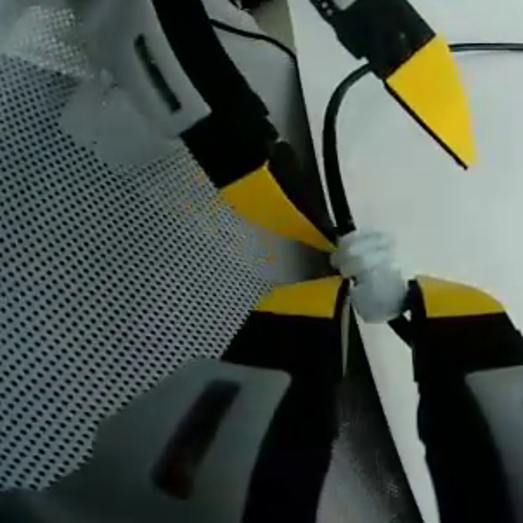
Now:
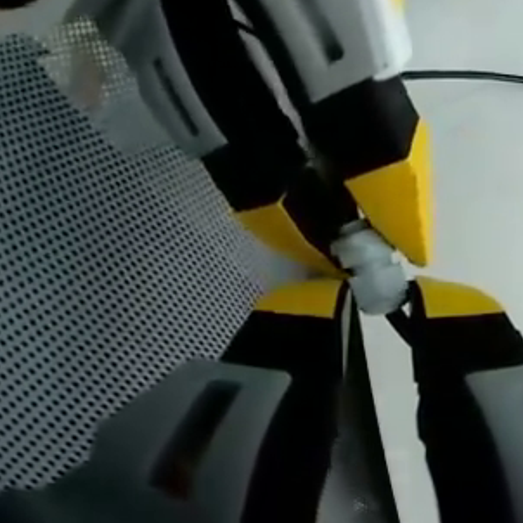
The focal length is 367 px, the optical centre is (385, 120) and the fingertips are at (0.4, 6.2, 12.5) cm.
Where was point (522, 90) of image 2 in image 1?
[503, 57]
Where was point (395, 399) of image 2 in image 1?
[401, 397]
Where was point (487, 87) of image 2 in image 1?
[467, 57]
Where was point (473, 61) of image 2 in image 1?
[448, 34]
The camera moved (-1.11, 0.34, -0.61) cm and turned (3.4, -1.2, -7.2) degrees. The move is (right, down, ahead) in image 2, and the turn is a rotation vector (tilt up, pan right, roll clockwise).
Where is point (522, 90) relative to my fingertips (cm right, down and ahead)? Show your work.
Match in image 1: (503, 57)
Lens distortion: small
Corrected for the turn = (503, 57) rotated by (-3.4, 1.2, 7.2) degrees = (516, 95)
Parallax in x = 516 - 522 = -6 px, too small to triangulate
Depth by eye ≈ 30.0 cm
Right of the camera ≈ 11.8 cm
Down from the camera ≈ -2.5 cm
From the fingertips = (right, down, depth) - fingertips = (11.8, -2.5, 30.0) - (0.4, 6.2, 12.5) = (11.4, -8.7, 17.5) cm
Would closing now pinch that exact spot? no
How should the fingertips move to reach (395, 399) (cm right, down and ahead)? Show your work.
Match in image 1: (401, 397)
Lens distortion: too large to triangulate
Depth by eye ≈ 15.6 cm
Right of the camera ≈ 0.5 cm
Down from the camera ≈ 15.1 cm
From the fingertips = (right, down, depth) - fingertips = (0.5, 15.1, 15.6) - (0.4, 6.2, 12.5) = (0.1, 8.9, 3.1) cm
Would closing now pinch that exact spot? no
